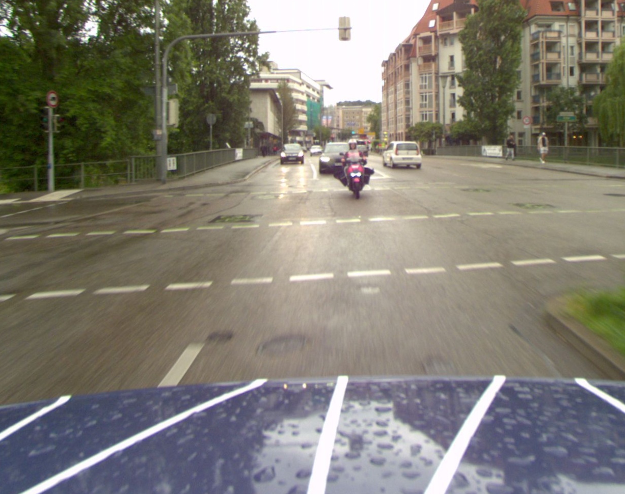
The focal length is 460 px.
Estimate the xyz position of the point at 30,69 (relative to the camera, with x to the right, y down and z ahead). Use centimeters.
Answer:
(-1078, -680, 1749)

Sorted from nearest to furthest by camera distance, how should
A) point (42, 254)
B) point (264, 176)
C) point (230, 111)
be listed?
point (42, 254) < point (264, 176) < point (230, 111)

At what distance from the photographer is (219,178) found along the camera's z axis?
20.4 m

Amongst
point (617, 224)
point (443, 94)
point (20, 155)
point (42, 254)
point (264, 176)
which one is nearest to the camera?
point (42, 254)

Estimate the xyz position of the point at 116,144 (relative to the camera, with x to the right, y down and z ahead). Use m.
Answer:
(-7.67, -4.09, 18.35)

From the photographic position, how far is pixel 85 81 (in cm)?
1715

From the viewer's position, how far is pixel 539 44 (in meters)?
55.3

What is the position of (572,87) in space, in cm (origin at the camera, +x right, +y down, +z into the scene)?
(3012, -1813, 4915)

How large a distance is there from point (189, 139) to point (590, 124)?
49378 millimetres

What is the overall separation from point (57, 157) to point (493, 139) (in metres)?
45.1

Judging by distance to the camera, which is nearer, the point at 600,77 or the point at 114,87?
the point at 114,87

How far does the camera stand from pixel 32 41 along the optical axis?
46.9ft

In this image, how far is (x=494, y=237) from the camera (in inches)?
315

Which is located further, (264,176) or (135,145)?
(264,176)

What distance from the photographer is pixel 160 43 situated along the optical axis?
17.9m

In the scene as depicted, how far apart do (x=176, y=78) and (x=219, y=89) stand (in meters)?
28.3

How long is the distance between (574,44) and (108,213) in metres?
62.9

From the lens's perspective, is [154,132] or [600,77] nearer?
[154,132]

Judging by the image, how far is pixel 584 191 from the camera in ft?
49.4

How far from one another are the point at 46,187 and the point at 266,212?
11.1 m

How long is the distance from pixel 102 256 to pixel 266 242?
8.58 ft

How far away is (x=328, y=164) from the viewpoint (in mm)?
21806

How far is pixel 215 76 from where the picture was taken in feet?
143
